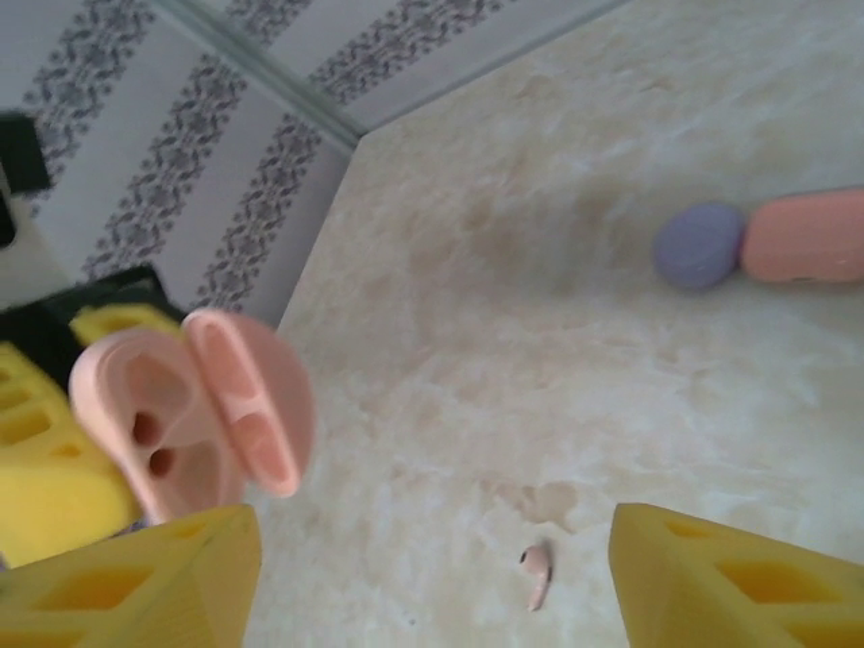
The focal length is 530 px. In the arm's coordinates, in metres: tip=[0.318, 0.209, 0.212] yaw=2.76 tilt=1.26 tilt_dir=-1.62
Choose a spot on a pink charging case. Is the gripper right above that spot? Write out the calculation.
Pink charging case: pixel (149, 405)
Where the gripper would land: (806, 644)
Offset right in the picture ≈ -0.047 m
Offset up in the picture ≈ 0.029 m
Picture right, in the arm's axes = (cos(yaw), sin(yaw)) = (cos(2.76), sin(2.76)) = (-0.928, 0.372)
Picture up, in the arm's axes = (-sin(yaw), cos(yaw)) = (-0.372, -0.928)
Move = offset right × picture right + offset up × picture up = -0.047 × (-0.928, 0.372) + 0.029 × (-0.372, -0.928) = (0.033, -0.044) m
New position = tip + move = (0.318, 0.209) + (0.033, -0.044) = (0.351, 0.165) m
Length of the move = √(0.033² + (-0.044)²) = 0.055 m
Lined up (within 0.02 m)? 0.055 ≥ 0.02, so no
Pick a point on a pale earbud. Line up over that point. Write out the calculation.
Pale earbud: pixel (536, 574)
Where the gripper would land: (806, 644)
Offset right in the picture ≈ -0.117 m
Offset up in the picture ≈ 0.045 m
Picture right, in the arm's axes = (cos(yaw), sin(yaw)) = (cos(2.76), sin(2.76)) = (-0.928, 0.372)
Picture up, in the arm's axes = (-sin(yaw), cos(yaw)) = (-0.372, -0.928)
Move = offset right × picture right + offset up × picture up = -0.117 × (-0.928, 0.372) + 0.045 × (-0.372, -0.928) = (0.092, -0.085) m
New position = tip + move = (0.318, 0.209) + (0.092, -0.085) = (0.410, 0.124) m
Length of the move = √(0.092² + (-0.085)²) = 0.125 m
Lined up to begin with (within 0.02 m)? 0.125 ≥ 0.02, so no
